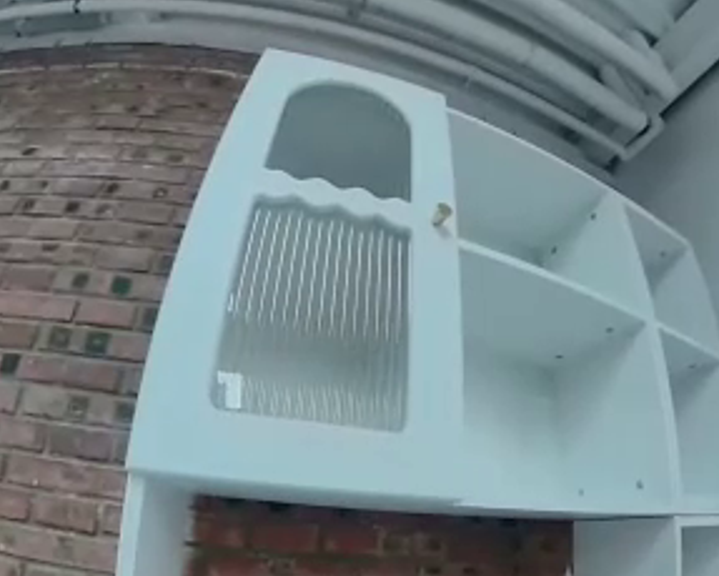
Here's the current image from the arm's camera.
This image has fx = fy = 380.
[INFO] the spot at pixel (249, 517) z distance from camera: 515 mm
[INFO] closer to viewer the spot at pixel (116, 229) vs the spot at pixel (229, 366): the spot at pixel (229, 366)
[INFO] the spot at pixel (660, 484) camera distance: 427 mm
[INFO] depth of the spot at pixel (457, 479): 311 mm
